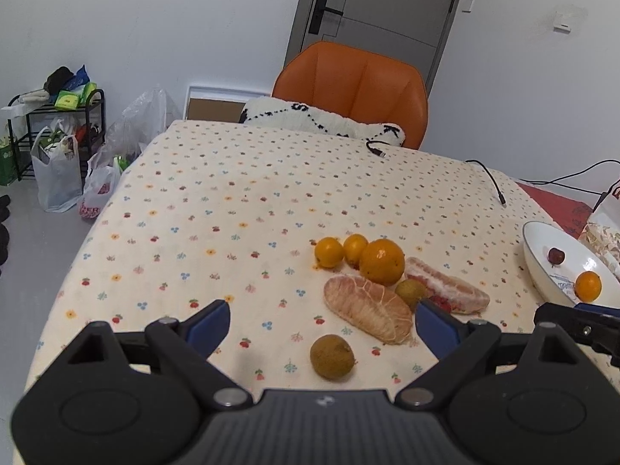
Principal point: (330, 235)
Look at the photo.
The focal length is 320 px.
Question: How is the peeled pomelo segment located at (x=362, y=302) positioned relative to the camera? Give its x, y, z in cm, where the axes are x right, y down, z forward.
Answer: [2.8, 5.4, 22.9]

